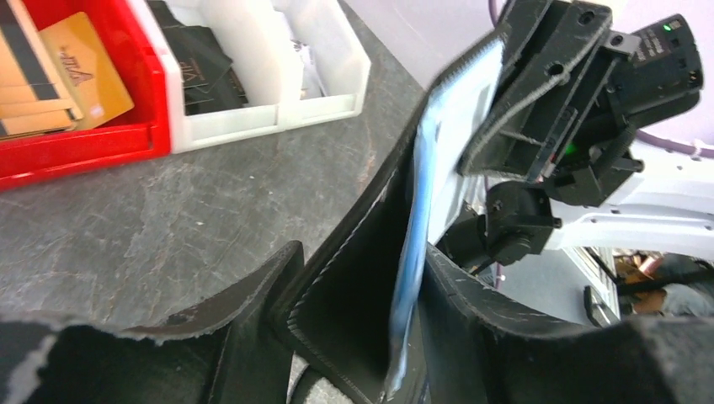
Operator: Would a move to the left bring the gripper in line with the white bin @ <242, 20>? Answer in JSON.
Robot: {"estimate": true}
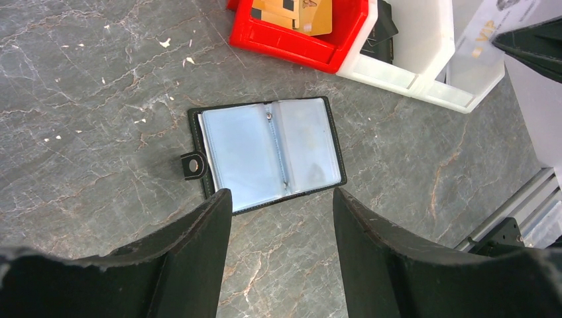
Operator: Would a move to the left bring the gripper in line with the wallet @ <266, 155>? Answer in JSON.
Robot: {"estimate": true}
